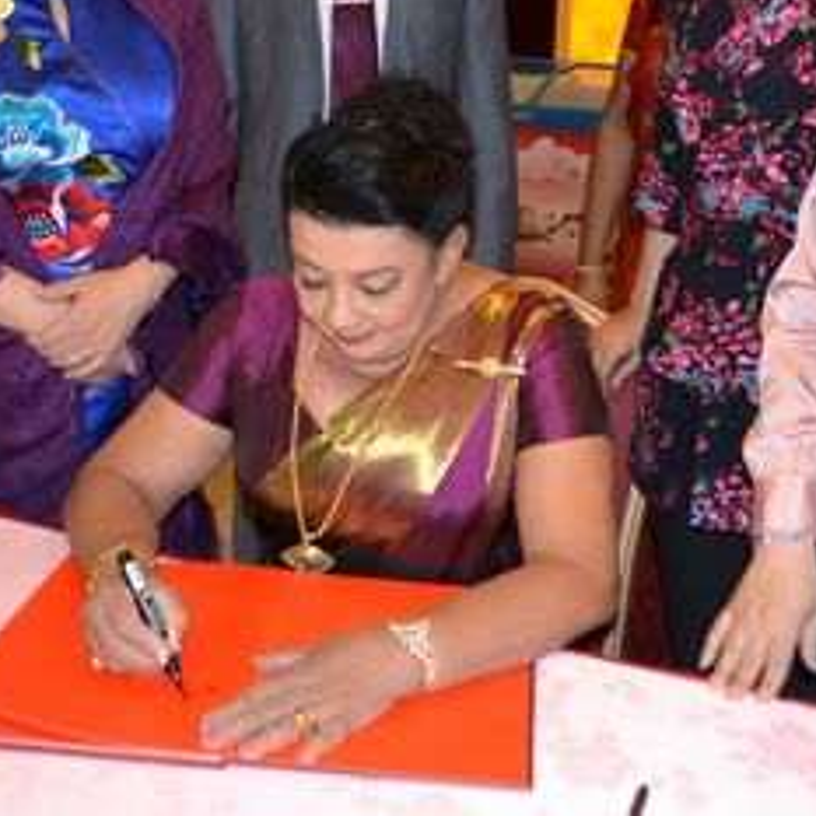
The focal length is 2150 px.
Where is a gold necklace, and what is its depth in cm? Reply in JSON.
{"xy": [309, 537], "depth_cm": 195.0}
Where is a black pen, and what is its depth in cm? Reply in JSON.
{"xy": [152, 614], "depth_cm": 167.3}
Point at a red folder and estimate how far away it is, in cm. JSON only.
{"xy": [222, 667], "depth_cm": 166.2}
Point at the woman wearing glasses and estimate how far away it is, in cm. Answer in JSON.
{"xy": [747, 145], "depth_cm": 206.0}
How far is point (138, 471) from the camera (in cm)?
198.3
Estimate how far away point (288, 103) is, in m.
2.837
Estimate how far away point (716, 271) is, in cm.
208.5
